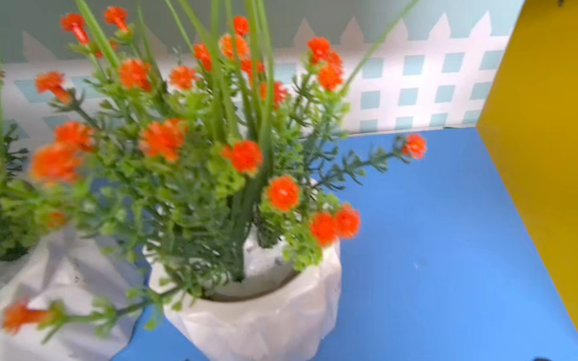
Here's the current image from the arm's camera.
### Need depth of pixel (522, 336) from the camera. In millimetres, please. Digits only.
184

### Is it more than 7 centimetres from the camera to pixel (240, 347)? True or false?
true

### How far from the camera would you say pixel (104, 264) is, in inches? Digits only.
7.9

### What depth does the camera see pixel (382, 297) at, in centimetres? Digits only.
21.3

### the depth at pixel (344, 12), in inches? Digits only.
16.4

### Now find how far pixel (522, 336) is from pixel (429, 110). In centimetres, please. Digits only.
40.1

